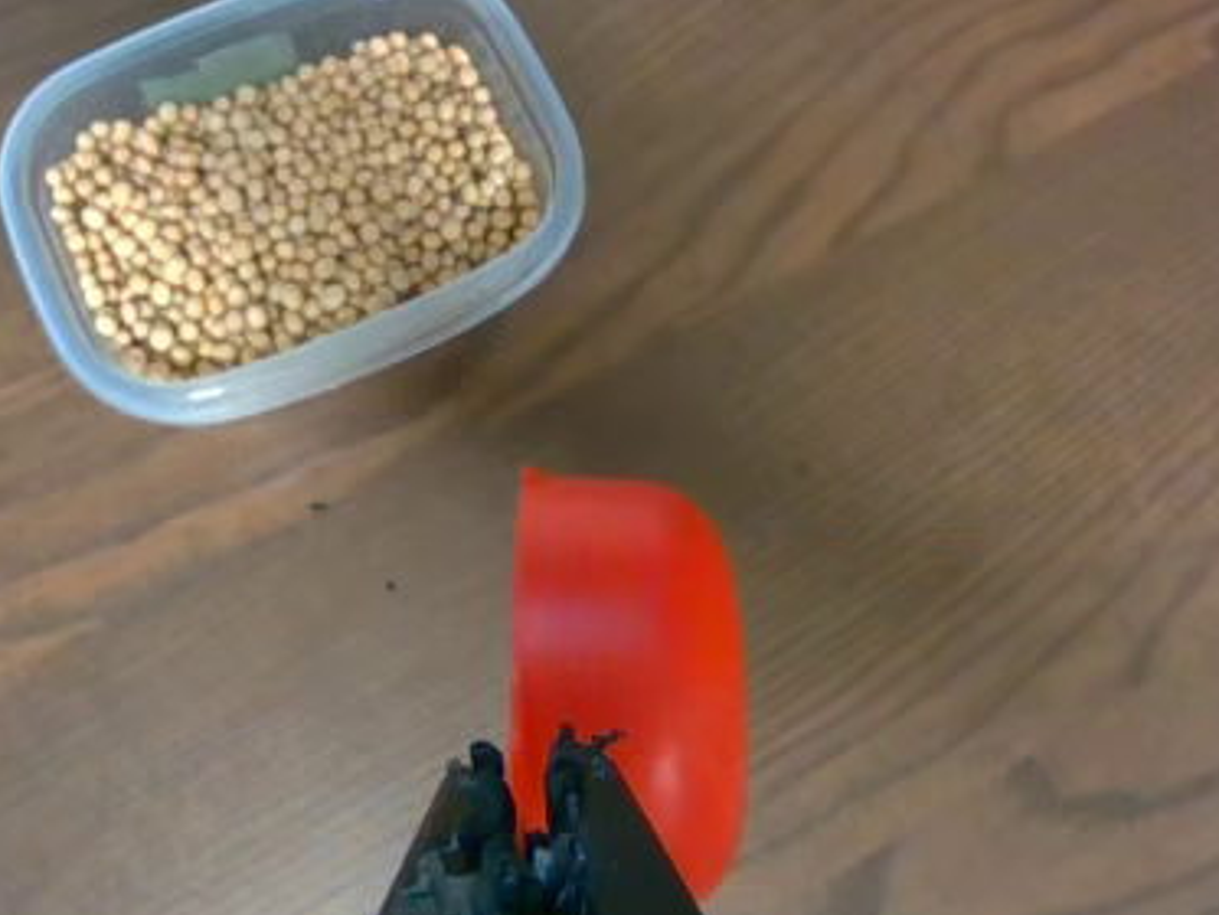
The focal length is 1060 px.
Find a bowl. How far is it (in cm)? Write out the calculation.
Pixel: (292, 21)
Edge pixels: (28, 293), (549, 84)
Apparent size = √((549 − 28)² + (293 − 84)²) = 561 px
Actual size ≈ 15.9 cm
Depth = focal length × actual size ÷ apparent size = 1060 × 15.9 ÷ 561 = 30.0 cm
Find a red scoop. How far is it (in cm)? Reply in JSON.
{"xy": [648, 687], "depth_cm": 11.6}
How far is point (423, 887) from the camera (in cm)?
7.7
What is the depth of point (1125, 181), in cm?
40.1
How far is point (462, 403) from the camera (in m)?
0.365
